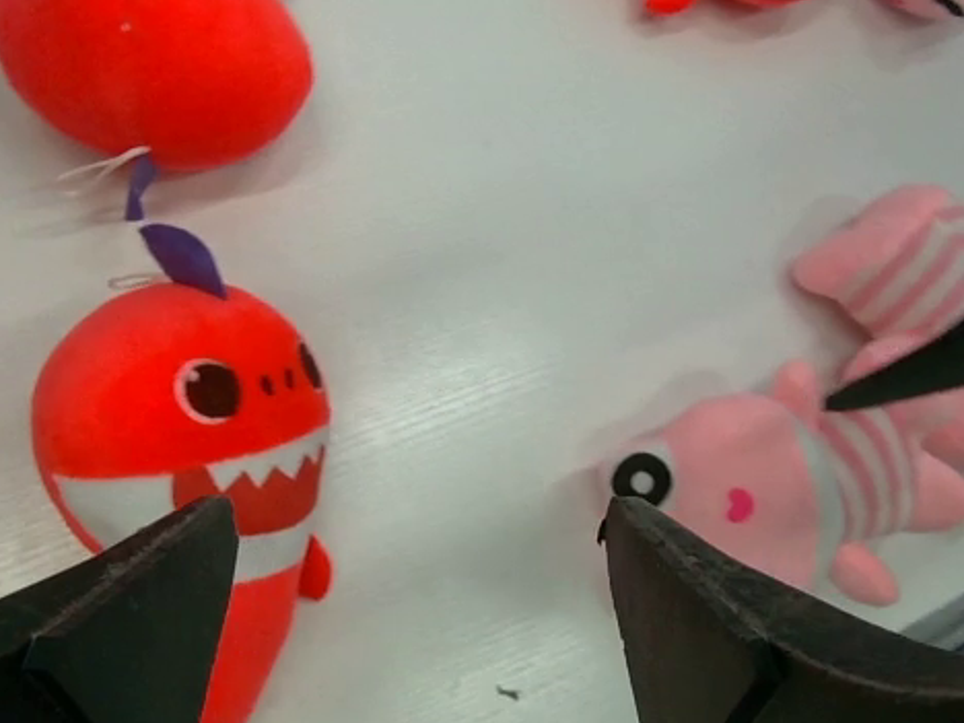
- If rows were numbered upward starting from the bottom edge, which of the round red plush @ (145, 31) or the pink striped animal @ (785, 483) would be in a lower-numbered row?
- the pink striped animal
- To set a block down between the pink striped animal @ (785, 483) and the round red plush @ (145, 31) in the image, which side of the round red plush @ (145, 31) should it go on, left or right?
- right
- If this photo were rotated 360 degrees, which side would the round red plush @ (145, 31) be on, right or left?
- left
